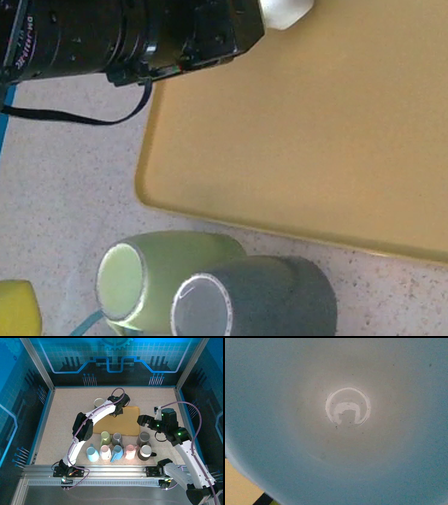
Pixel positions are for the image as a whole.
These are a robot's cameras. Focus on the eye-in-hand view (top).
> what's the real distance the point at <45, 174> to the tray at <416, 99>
That's roughly 51.2 centimetres.
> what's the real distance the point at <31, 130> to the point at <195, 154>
That's roughly 35.7 centimetres.
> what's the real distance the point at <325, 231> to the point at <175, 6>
That's roughly 20.3 centimetres.
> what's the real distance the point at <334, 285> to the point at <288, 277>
That's roughly 4.8 centimetres.
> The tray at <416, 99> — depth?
Roughly 33.0 centimetres from the viewpoint.
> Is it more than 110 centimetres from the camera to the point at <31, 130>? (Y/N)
N
